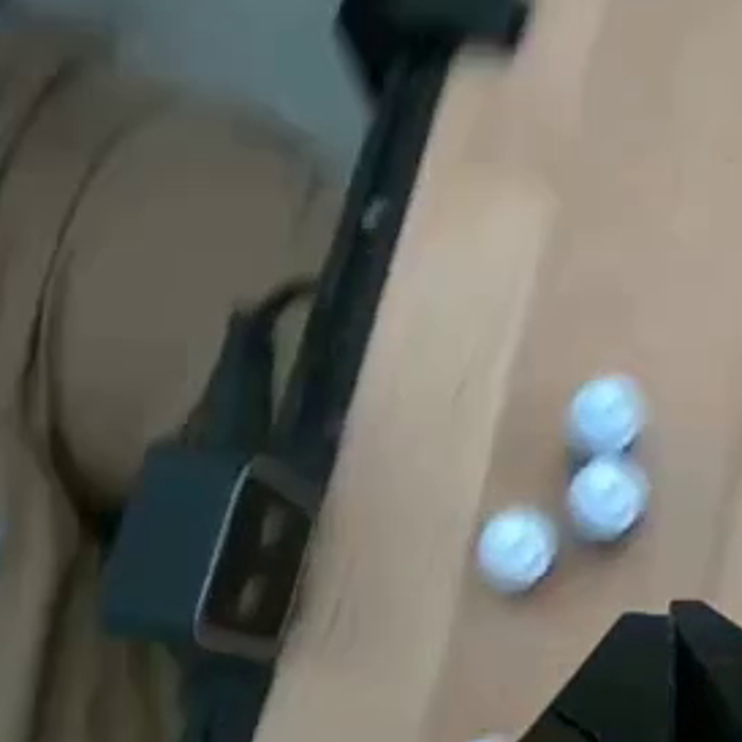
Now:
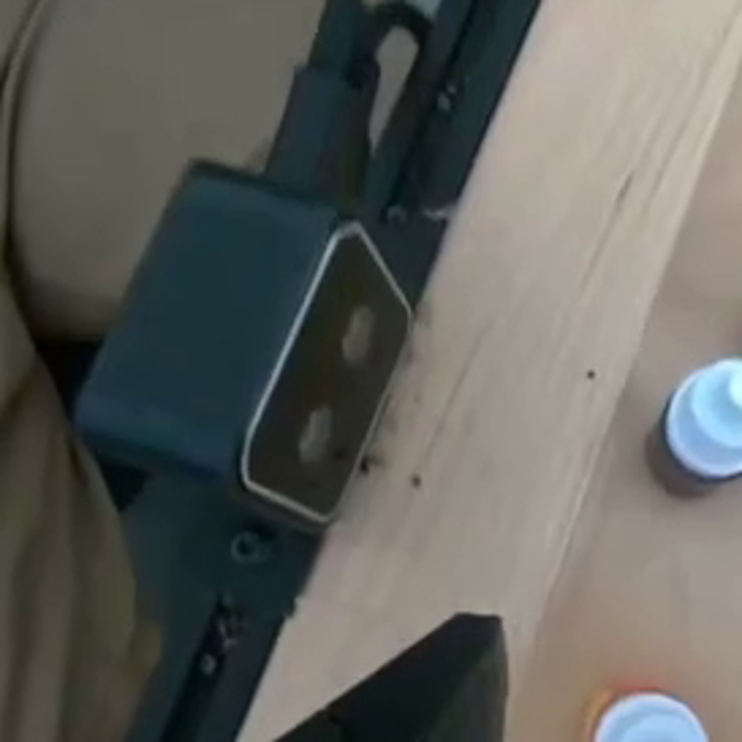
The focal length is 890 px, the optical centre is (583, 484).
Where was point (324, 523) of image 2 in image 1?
[271, 659]
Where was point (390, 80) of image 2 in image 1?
[286, 346]
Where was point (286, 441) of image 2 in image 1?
[229, 606]
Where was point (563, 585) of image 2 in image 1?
[445, 675]
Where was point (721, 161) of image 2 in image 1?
[526, 358]
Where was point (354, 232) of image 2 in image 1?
[255, 467]
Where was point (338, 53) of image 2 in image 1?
[240, 349]
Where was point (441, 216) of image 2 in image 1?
[335, 427]
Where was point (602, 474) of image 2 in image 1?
[464, 592]
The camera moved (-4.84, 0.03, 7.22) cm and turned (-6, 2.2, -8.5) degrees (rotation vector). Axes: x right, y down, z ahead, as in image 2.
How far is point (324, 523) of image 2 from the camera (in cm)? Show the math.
Match in image 1: (271, 659)
Lens distortion: small
With the camera's turn undone = (271, 659) rotated by (6, -2.2, 8.5) degrees = (221, 516)
Shift in x = 221 - 324 = -103 px
Pixels from centre = 221 - 583 = -362 px
Depth = (focal length * move right - pixels from centre * move ahead) / shift = (890 * (-4.84) - (-362) * 7.22) / (-103) = (-4307.6 - (-2613.64)) / (-103) = -1693.96 / (-103) = 16.4 cm
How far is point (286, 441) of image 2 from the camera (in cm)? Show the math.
Match in image 1: (229, 606)
Lens distortion: small
With the camera's turn undone = (229, 606) rotated by (6, -2.2, 8.5) degrees = (184, 457)
Shift in x = 184 - 286 = -102 px
Pixels from centre = 184 - 583 = -399 px
Depth = (focal length * move right - pixels from centre * move ahead) / shift = (890 * (-4.84) - (-399) * 7.22) / (-102) = (-4307.6 - (-2880.78)) / (-102) = -1426.82 / (-102) = 14.0 cm
